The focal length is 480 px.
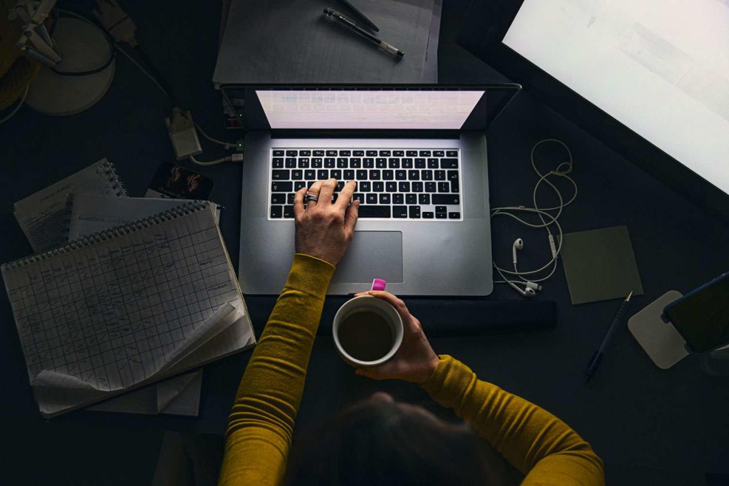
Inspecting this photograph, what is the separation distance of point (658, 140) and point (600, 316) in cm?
29

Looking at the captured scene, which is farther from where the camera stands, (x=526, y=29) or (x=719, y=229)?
(x=719, y=229)

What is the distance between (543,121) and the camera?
0.87m

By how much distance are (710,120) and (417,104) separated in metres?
0.38

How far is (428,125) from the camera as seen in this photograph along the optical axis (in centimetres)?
81

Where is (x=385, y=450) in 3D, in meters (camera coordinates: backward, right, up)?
(-0.52, 0.02, -0.22)

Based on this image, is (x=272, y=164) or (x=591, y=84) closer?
(x=591, y=84)

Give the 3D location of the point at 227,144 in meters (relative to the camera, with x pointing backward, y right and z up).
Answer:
(-0.84, -0.24, 0.17)

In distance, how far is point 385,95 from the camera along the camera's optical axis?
69 centimetres

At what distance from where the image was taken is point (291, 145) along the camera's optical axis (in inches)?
32.6

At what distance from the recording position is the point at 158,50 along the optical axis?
887mm

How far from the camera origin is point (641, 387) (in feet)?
2.51

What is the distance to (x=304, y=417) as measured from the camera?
75cm

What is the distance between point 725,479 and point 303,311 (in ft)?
2.53

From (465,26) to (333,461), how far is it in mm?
616

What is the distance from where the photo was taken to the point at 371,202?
2.67 feet

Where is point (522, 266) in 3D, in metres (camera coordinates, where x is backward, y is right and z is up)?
(-0.81, 0.27, -0.04)

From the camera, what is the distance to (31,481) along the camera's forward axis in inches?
43.0

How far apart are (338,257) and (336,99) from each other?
244 mm

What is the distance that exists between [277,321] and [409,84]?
1.29 ft
